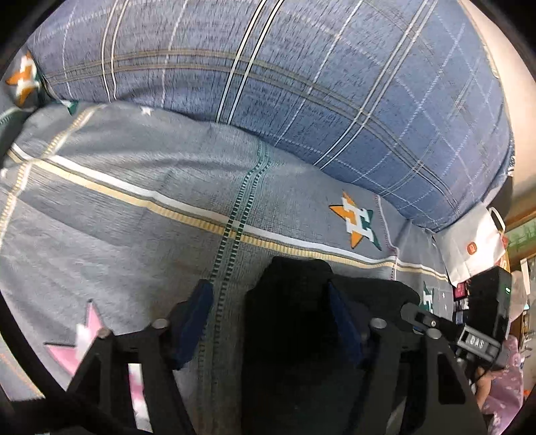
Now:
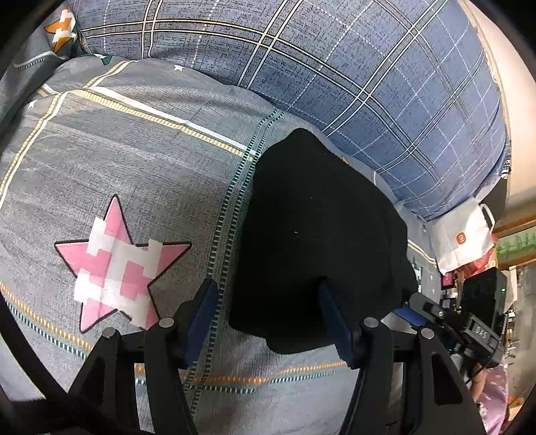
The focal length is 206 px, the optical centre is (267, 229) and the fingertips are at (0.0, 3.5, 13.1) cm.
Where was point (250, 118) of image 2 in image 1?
[232, 175]
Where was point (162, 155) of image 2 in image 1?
[128, 248]
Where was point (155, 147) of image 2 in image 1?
[121, 237]
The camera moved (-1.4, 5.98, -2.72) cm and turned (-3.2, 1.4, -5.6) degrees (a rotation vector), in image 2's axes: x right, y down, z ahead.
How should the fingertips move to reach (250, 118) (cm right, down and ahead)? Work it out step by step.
Match in image 1: (232, 175)
Lens distortion: too large to triangulate
Depth ≈ 22.1 cm
Right of the camera ≈ -2.0 cm
Down from the camera ≈ -13.3 cm
From the fingertips = (right, down, depth) − fingertips = (-2.0, -13.3, 22.1) − (0.0, 3.5, 13.1) = (-2.0, -16.8, 9.0) cm
Between the fingers? no
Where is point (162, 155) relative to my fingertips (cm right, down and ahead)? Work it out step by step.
Match in image 1: (128, 248)
Lens distortion: too large to triangulate
Depth ≈ 15.7 cm
Right of the camera ≈ -9.3 cm
Down from the camera ≈ -6.6 cm
From the fingertips = (right, down, depth) − fingertips = (-9.3, -6.6, 15.7) − (0.0, 3.5, 13.1) = (-9.3, -10.1, 2.6) cm
Between the fingers? no
